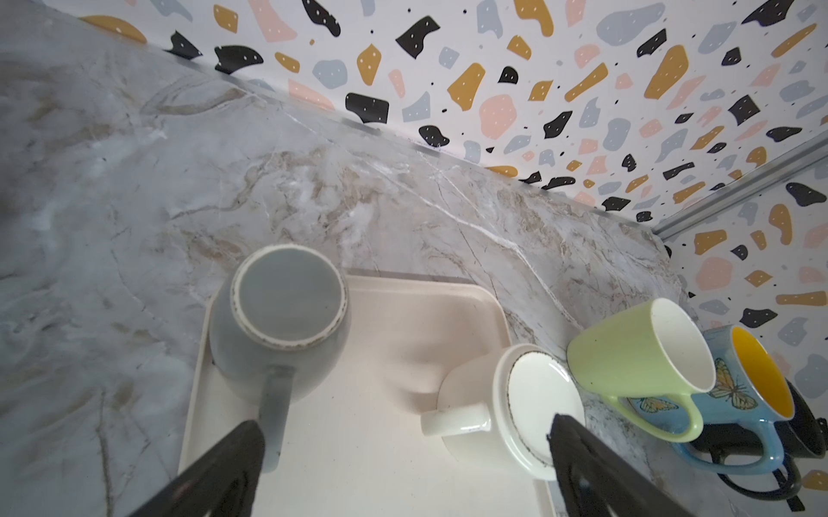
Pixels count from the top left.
Hey, in this wrist-cam shot, is the grey mug at (x=287, y=322) down or up from the white mug at (x=515, y=403)?
A: up
B: down
A

For a robot that picked up the grey mug at (x=287, y=322), which way would it carry it to reach the white mug at (x=515, y=403), left or right in the frame?
A: left
B: right
B

i'm wondering: would 70 mm forward leave the fingertips short of the grey mug at (x=287, y=322)?
A: Yes
B: No
B

